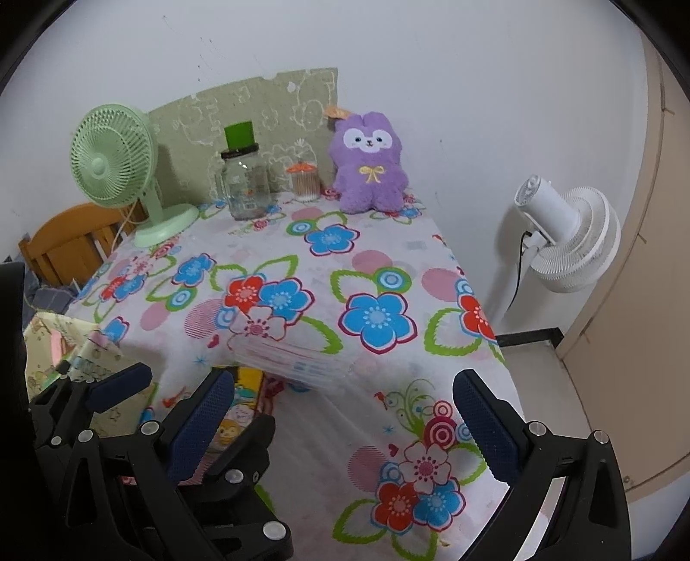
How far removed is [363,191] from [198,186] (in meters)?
0.422

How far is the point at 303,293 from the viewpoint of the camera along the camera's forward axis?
12.31 inches

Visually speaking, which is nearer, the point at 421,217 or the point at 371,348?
the point at 371,348

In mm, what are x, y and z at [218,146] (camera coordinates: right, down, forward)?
(-286, -341, 493)

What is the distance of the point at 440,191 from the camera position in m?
0.583

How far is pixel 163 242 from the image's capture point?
17.69 inches

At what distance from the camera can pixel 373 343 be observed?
25.4cm

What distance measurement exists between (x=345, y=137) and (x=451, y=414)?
47.1cm

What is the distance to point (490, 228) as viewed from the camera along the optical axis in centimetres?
64.9

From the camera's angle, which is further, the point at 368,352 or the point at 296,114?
the point at 296,114

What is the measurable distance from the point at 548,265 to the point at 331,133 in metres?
0.569

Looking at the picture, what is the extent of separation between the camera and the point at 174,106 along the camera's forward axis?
0.402 meters

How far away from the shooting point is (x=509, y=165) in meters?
0.520

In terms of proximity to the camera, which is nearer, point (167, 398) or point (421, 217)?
point (167, 398)

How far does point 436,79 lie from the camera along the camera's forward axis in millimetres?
399

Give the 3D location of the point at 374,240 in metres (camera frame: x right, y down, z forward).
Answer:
(0.047, -0.083, 0.392)

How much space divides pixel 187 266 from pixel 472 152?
2.107 ft

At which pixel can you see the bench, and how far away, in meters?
(388, 268), 0.341 meters
